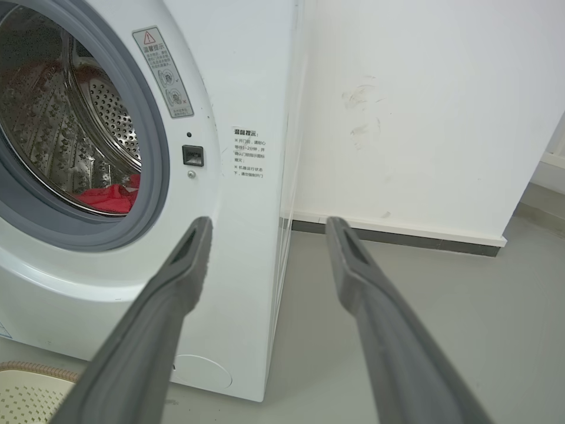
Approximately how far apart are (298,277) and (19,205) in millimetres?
655

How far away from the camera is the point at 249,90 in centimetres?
24.3

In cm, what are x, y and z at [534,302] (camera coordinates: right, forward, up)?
(69.8, 80.9, -25.0)

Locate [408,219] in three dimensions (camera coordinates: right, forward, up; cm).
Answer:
(40.5, 95.2, -2.3)

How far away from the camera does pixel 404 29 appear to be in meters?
0.692

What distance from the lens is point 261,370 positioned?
46.1cm

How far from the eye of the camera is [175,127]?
0.946 feet

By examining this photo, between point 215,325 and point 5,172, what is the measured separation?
407 millimetres

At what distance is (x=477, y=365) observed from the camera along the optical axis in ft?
2.105

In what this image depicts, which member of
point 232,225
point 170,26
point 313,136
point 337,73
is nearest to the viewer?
point 170,26

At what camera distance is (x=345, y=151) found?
872mm

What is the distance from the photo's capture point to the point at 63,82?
636 mm

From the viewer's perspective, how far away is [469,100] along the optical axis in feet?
2.477

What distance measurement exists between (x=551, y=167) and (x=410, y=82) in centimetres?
98.0

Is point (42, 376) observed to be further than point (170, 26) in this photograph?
Yes

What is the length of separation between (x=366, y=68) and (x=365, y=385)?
73.9 centimetres

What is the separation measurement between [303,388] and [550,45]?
951 millimetres

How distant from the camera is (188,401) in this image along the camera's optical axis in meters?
0.527

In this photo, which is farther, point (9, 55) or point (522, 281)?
point (522, 281)

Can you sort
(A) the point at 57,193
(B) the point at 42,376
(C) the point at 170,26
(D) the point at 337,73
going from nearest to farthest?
(C) the point at 170,26, (B) the point at 42,376, (A) the point at 57,193, (D) the point at 337,73

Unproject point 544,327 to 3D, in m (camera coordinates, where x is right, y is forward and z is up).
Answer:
(0.667, 0.740, -0.293)

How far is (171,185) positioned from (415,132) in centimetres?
72.2

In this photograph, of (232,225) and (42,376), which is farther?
(42,376)
